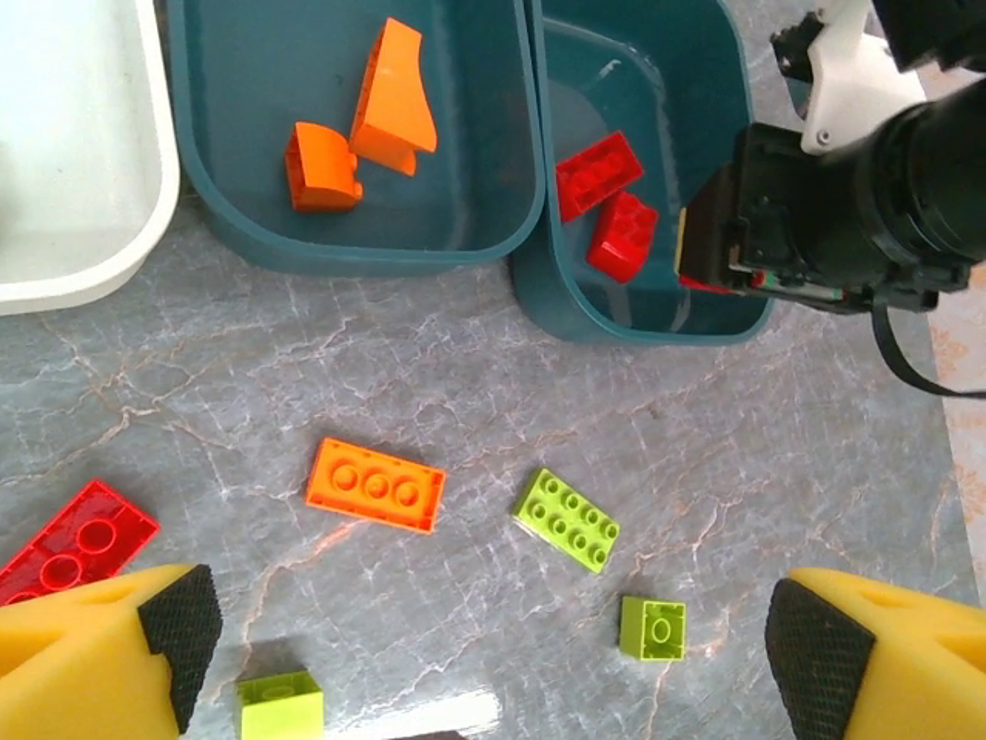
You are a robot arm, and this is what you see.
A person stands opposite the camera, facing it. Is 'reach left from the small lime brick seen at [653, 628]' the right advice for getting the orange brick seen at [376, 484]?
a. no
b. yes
a. no
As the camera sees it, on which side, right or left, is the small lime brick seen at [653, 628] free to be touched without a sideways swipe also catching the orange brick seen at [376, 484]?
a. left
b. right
b. right
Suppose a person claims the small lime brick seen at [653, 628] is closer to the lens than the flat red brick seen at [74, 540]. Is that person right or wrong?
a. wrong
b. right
a. wrong
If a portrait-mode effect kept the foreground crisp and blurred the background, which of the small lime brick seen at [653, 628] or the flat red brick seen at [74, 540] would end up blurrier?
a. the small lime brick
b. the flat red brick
a. the small lime brick
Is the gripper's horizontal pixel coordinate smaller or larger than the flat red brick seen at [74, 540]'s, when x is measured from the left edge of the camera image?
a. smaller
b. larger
b. larger
